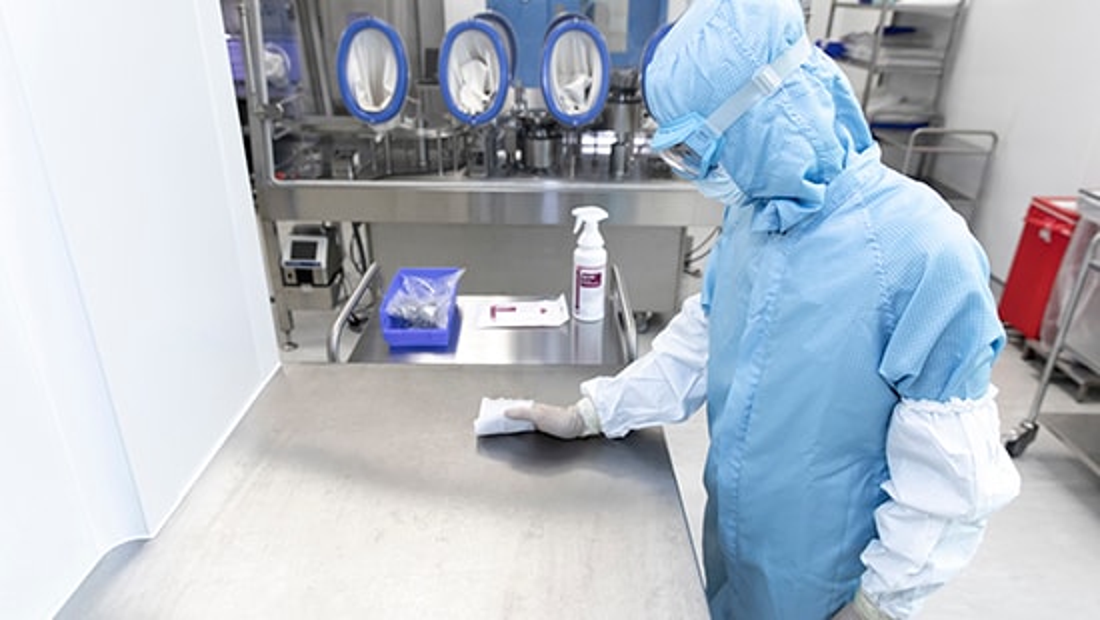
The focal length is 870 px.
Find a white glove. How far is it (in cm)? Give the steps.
Pixel: (561, 419)
Opposite edges: (505, 413), (599, 423)
Size in pixels = sqrt((599 - 505)^2 + (423 - 413)^2) = 95 px
Actual size ≈ 16.9 cm
Distance from the camera = focal length * actual size / size in pixels = 870 * 16.9 / 95 = 154.8 cm
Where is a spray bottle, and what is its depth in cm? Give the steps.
Pixel: (589, 265)
Opposite edges: (589, 207), (589, 319)
Size in pixels = 319 - 207 = 112 px
Actual size ≈ 26.1 cm
Distance from the camera = focal length * actual size / size in pixels = 870 * 26.1 / 112 = 202.7 cm
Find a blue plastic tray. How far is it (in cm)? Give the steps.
Pixel: (419, 333)
Opposite edges: (409, 347), (433, 269)
Size in pixels = sqrt((433 - 409)^2 + (347 - 269)^2) = 82 px
Actual size ≈ 18.4 cm
Distance from the camera = focal length * actual size / size in pixels = 870 * 18.4 / 82 = 195.2 cm
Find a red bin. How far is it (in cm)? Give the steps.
Pixel: (1037, 263)
Opposite edges: (1017, 329), (1059, 197)
Size in pixels = sqrt((1059 - 1017)^2 + (329 - 197)^2) = 139 px
Actual size ≈ 55.1 cm
Distance from the camera = focal length * actual size / size in pixels = 870 * 55.1 / 139 = 344.9 cm
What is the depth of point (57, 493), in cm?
122.6
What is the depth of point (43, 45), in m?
1.13
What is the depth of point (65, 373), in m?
1.22
